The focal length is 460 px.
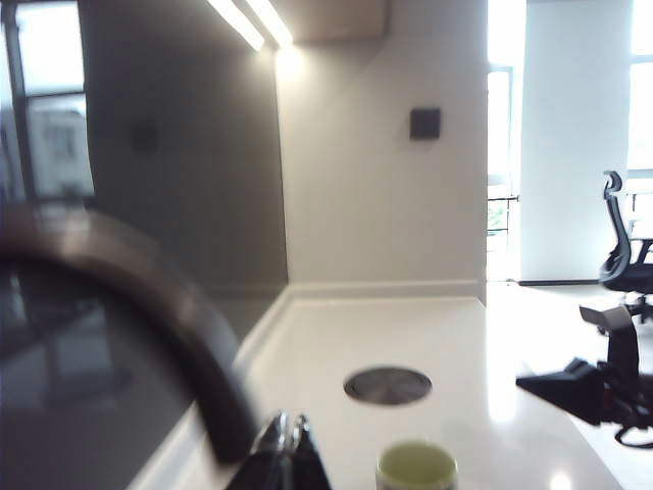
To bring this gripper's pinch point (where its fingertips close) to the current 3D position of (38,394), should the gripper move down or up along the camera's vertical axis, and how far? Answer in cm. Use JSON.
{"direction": "down", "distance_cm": 9.9}

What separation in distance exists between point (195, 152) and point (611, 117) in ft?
13.177

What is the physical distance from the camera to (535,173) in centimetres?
395.2

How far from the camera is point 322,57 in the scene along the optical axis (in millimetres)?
1315

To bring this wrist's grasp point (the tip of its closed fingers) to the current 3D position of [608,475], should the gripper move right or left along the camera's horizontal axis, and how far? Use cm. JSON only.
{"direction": "right", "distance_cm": 36.0}

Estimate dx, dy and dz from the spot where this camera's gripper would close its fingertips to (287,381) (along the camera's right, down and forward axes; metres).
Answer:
(-0.086, 0.231, 0.827)

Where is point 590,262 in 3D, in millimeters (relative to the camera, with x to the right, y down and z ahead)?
(2204, 143, 4024)

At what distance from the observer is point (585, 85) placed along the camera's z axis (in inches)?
148.98

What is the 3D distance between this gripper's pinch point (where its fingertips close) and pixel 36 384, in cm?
43.2

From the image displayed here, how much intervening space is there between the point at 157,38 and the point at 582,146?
156.70 inches

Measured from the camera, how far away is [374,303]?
4.595 feet

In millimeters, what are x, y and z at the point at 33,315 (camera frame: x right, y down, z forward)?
(-275, 64, 424)

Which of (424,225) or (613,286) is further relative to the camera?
(613,286)

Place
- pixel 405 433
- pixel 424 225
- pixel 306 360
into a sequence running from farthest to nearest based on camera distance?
pixel 424 225 > pixel 306 360 > pixel 405 433

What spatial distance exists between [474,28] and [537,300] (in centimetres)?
304.6

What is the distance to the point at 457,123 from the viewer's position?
1316 mm

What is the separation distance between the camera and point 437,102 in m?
1.310

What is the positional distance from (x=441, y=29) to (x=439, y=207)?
0.489 metres

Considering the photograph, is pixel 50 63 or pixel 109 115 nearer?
pixel 50 63

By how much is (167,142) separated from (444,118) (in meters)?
0.862

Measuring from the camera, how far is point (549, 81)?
3.814m

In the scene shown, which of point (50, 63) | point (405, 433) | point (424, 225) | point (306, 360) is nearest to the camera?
point (50, 63)

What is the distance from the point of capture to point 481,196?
1.350m

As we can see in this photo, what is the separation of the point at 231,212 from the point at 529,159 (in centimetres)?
358.1

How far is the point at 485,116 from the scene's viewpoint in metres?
1.306

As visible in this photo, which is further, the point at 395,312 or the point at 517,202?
the point at 517,202

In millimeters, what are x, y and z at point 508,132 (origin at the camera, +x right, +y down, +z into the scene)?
(1467, -965, 3933)
